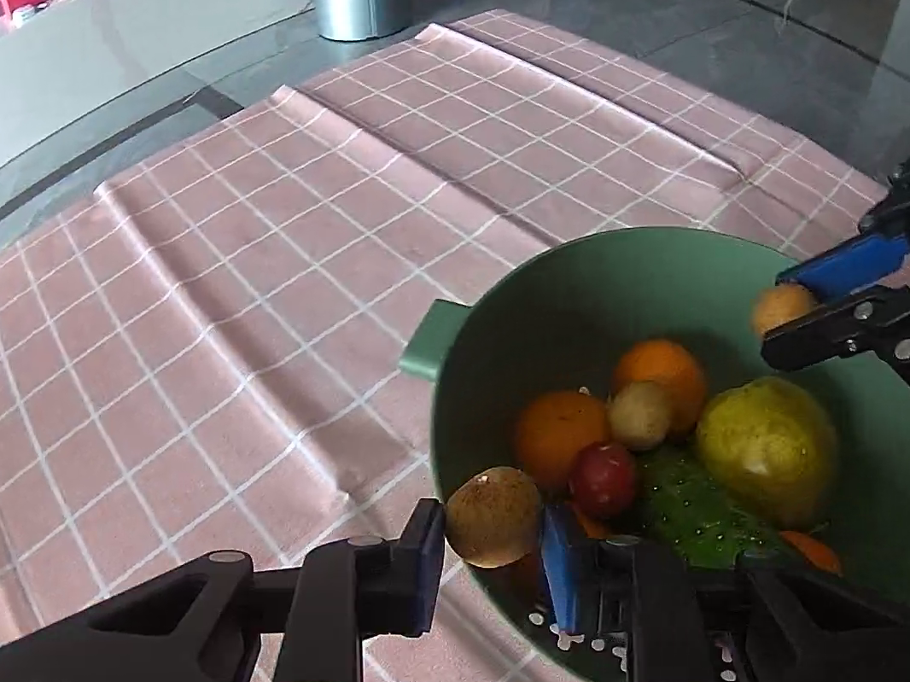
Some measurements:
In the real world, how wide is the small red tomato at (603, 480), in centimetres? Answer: 2.4 cm
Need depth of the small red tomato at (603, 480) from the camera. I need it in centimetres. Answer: 21.8 cm
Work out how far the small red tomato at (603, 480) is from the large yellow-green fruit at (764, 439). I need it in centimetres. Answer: 6.4 cm
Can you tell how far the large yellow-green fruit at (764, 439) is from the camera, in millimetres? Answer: 223 mm
